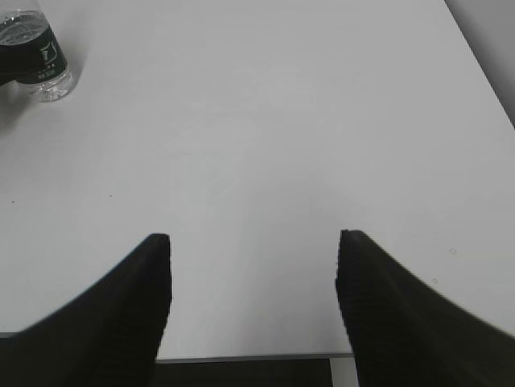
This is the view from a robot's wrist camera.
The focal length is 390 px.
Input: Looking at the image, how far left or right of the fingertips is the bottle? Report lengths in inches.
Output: Left by 9.1 inches.
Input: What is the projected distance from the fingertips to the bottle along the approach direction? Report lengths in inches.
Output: ~13.7 inches.
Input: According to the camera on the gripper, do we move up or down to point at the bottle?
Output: Up.
